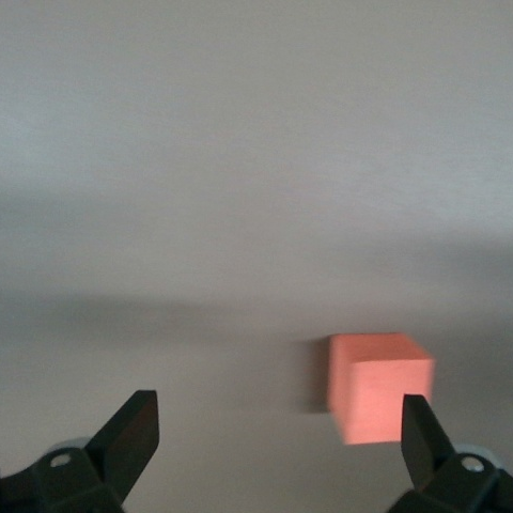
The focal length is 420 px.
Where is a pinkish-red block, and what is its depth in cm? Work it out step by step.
Location: (375, 368)
Edge pixels: (381, 333), (381, 441)
Span in pixels = 441 - 333 = 108 px
True span ≈ 8.0 cm
Depth = focal length · true span / span in pixels = 420 · 8.0 / 108 = 31.1 cm
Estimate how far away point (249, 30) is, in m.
0.295
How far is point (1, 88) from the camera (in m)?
0.279
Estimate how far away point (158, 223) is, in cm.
30.5
